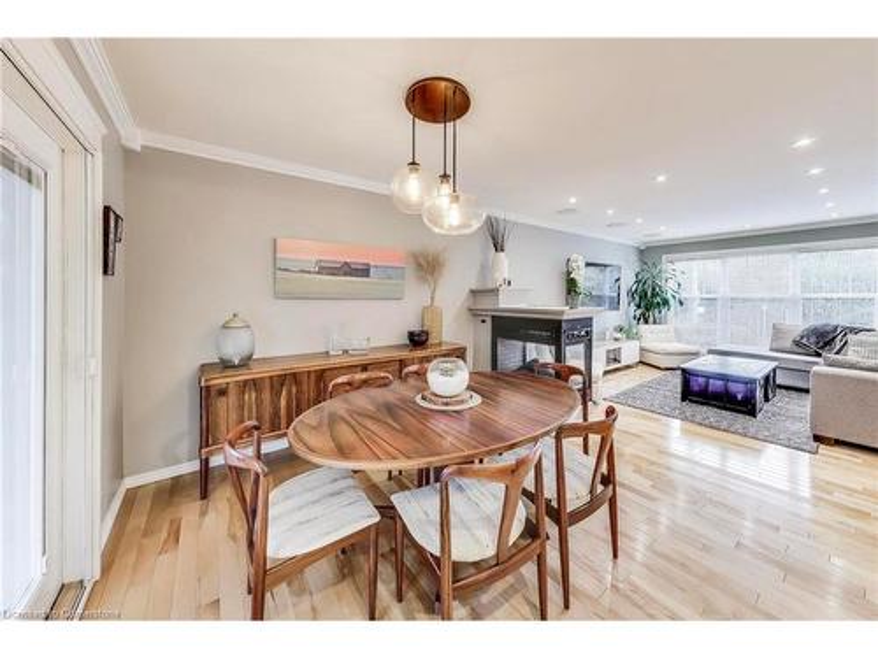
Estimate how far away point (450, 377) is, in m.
1.792
